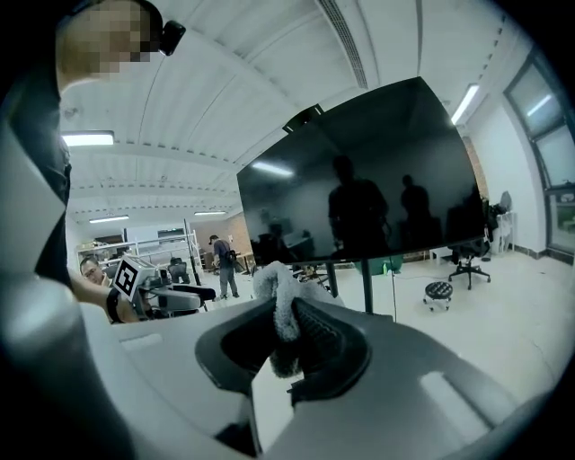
Could you estimate how far the spot at pixel [295, 314] is from the camera? In cm, please. Digits only.
9.5
Is the cloth seen at [280, 305] less than 5 cm from the camera?
No.
Give me the range from the camera to the spot at pixel [307, 149]. In cm, please. Digits only.
60.7
Is the separation between the spot at pixel [311, 226] and the camera under 90 cm?
Yes.
What depth does the camera see the spot at pixel [295, 193] at? In cm, please. Digits only.
68.4
